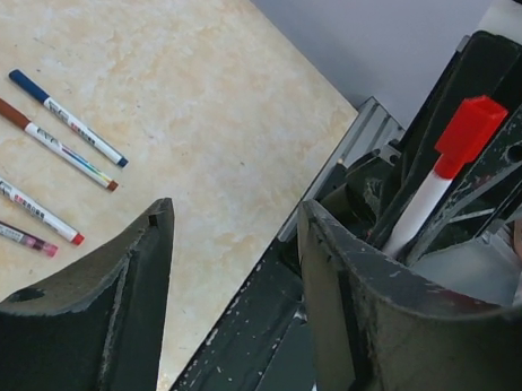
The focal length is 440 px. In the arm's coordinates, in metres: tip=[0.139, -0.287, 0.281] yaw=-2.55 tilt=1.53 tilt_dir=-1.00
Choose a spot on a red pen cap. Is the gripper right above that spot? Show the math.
Red pen cap: pixel (479, 116)
Where the gripper would land: (66, 364)
Offset right in the picture ≈ 0.068 m
Offset up in the picture ≈ 0.031 m
Picture right, in the arm's axes = (cos(yaw), sin(yaw)) = (cos(-2.55), sin(-2.55)) = (-0.830, -0.558)
Picture up, in the arm's axes = (-sin(yaw), cos(yaw)) = (0.558, -0.830)
Move = offset right × picture right + offset up × picture up = 0.068 × (-0.830, -0.558) + 0.031 × (0.558, -0.830) = (-0.039, -0.064) m
Target = tip + move = (0.139, -0.287) + (-0.039, -0.064) = (0.100, -0.351) m
Distance to move = √((-0.039)² + (-0.064)²) = 0.075 m
Lined up (within 0.02 m)? 0.075 ≥ 0.02, so no
